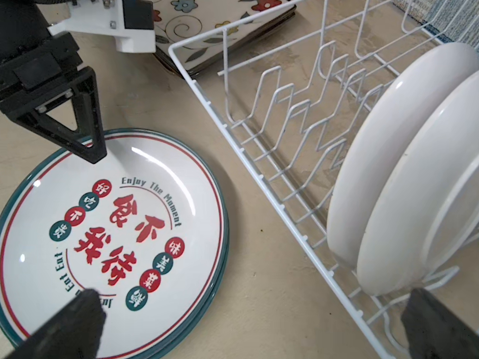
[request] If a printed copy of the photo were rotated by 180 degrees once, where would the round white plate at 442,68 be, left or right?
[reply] left
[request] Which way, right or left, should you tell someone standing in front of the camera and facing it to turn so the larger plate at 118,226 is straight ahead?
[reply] right
